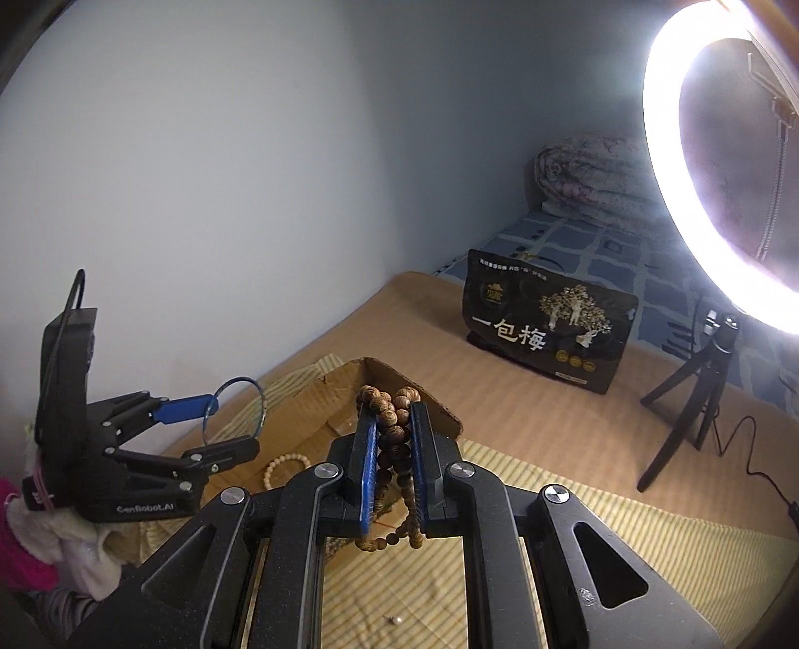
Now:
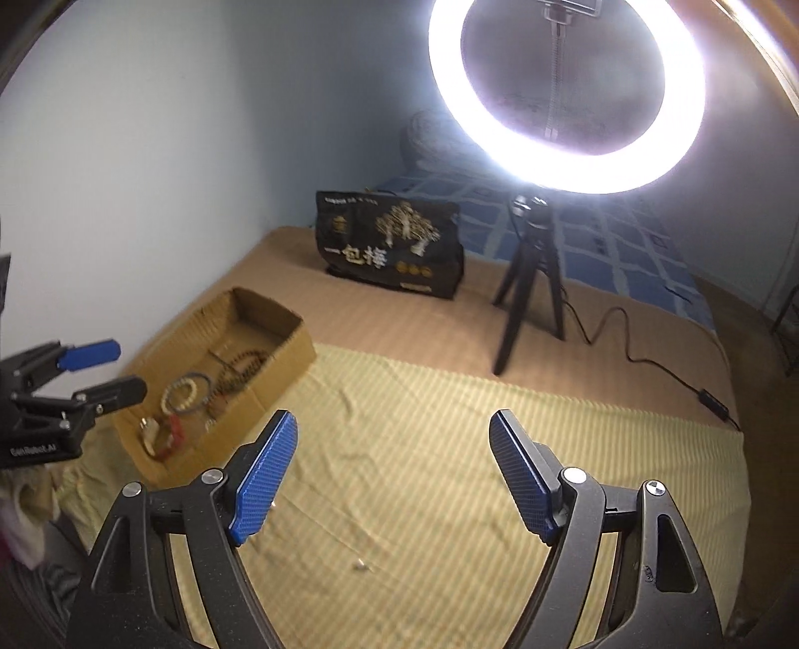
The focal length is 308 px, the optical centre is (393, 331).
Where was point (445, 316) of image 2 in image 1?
[597, 416]
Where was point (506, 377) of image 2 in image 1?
[649, 495]
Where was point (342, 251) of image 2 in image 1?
[495, 324]
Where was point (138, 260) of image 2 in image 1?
[242, 297]
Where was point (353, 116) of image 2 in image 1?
[483, 150]
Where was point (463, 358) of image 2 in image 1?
[613, 472]
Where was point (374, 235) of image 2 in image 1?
[536, 314]
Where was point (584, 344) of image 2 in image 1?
[716, 456]
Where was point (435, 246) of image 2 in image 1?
[602, 339]
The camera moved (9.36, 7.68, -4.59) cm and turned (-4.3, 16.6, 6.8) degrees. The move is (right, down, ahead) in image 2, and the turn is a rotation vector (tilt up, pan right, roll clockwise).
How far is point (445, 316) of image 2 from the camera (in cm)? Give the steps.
Match in image 1: (597, 416)
Lens distortion: too large to triangulate
Depth ≈ 42.7 cm
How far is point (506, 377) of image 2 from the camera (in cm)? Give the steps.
Match in image 1: (649, 495)
Lens distortion: too large to triangulate
Depth ≈ 34.4 cm
